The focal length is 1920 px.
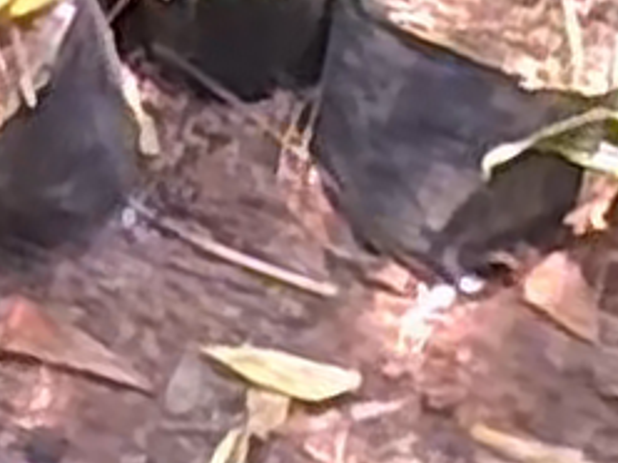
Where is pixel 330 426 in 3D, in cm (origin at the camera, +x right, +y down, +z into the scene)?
(0.8, 8.0, 78.7)

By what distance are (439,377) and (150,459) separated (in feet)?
0.400

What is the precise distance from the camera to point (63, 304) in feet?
2.548

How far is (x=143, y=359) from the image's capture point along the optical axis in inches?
30.72

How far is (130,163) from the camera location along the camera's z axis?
31.71 inches

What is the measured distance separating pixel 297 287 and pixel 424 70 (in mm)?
116

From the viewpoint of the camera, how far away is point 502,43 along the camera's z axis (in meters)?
0.731

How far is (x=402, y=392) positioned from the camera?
795 mm

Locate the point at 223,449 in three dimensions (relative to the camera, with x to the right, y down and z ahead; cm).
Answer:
(-3.4, 8.7, 77.2)

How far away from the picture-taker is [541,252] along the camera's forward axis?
0.808 m

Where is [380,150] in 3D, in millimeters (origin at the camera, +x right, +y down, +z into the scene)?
(27, -31, 754)

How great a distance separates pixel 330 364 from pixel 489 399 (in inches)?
2.55

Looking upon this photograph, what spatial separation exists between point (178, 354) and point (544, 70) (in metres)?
0.186

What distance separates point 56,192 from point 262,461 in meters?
0.139

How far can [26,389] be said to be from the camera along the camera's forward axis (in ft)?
2.603

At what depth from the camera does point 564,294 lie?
2.610 feet

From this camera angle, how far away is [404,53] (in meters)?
0.731
